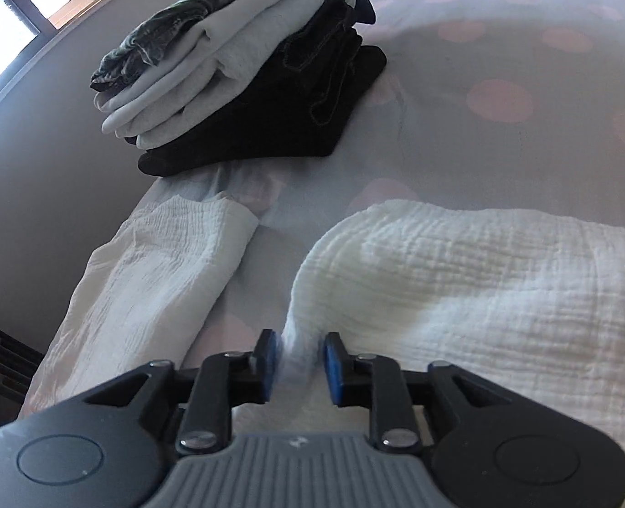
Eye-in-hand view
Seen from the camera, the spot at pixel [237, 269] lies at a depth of 29.0 centimetres.
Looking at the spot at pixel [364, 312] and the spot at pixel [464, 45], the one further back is the spot at pixel [464, 45].
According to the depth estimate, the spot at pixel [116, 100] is 29.7 centimetres from the camera.
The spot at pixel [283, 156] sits 34.3 centimetres from the camera.
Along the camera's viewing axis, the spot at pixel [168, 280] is 27.7 centimetres out.
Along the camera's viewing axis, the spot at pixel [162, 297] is 25.3 centimetres out.
